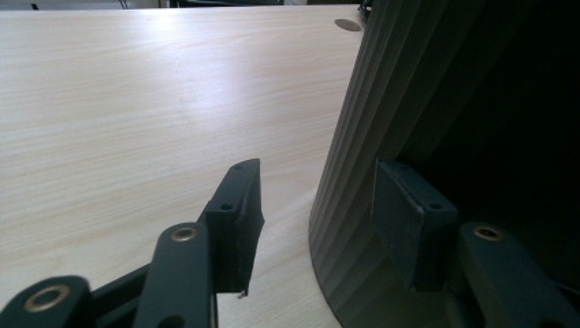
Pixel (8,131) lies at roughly 23.3 centimetres from the camera.
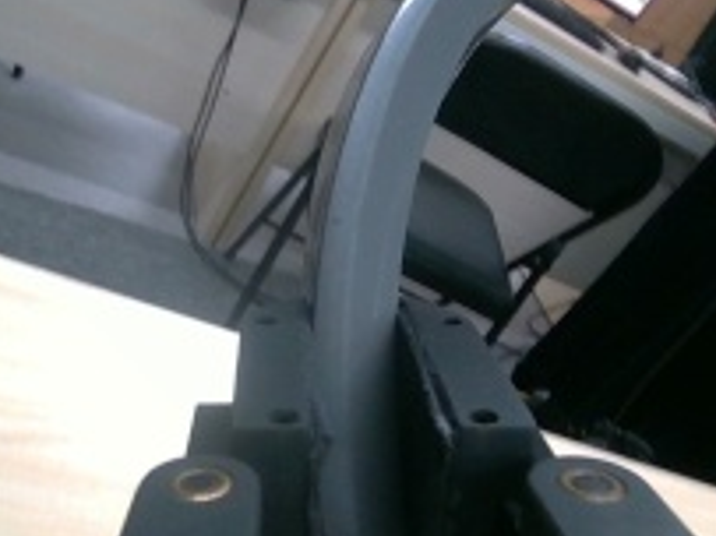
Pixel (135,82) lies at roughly 146.4 centimetres from the camera.
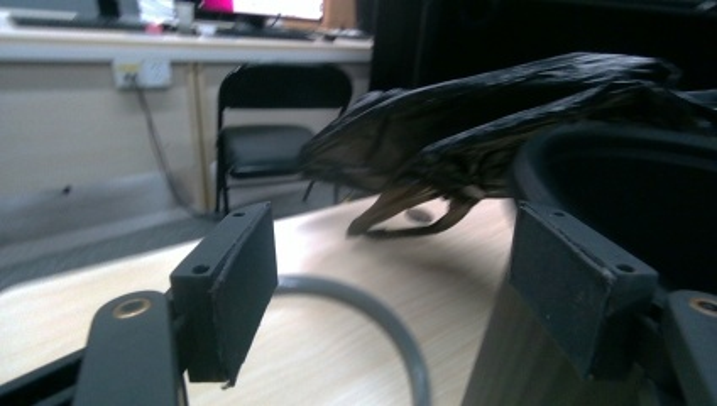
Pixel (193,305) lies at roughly 6.6 centimetres from the camera.
